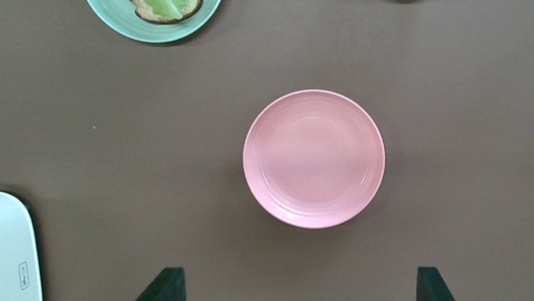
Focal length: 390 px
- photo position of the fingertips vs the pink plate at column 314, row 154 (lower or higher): lower
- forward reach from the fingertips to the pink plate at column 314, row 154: 0.407 meters
